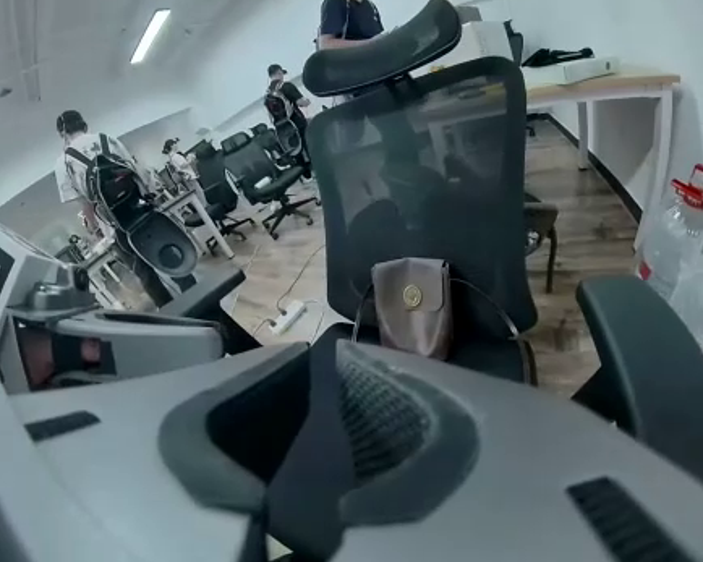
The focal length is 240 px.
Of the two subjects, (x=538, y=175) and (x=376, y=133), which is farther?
(x=538, y=175)

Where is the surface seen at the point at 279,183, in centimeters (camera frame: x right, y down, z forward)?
(-64.5, -86.0, 200.0)

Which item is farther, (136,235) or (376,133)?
(136,235)

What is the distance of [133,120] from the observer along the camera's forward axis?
2.675m

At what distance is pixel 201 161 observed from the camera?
7.296 ft

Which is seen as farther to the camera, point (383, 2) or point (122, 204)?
point (383, 2)

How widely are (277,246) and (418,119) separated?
1.793 metres

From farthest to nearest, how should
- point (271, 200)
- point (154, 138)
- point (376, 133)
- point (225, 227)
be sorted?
point (154, 138) > point (225, 227) > point (271, 200) > point (376, 133)

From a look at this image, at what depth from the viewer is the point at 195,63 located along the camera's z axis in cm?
276.4

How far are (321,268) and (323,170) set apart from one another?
1028 mm

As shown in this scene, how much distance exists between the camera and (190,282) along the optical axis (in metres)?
1.543

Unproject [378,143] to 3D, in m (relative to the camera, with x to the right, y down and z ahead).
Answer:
(0.067, -0.306, 0.493)

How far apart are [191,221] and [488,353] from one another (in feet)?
8.897

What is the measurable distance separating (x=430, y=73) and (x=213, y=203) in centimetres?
250.6

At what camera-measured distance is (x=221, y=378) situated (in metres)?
0.071

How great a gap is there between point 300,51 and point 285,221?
2.420 metres

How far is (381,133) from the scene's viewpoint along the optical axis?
1.586 feet

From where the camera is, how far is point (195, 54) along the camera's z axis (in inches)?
103.14

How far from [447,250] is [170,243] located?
5.075 feet

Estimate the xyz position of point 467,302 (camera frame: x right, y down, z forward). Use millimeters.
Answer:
(232, 48, 484)

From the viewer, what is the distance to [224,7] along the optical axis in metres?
1.887

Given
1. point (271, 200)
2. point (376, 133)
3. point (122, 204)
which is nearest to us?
point (376, 133)

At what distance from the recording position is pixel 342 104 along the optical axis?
51.0 cm
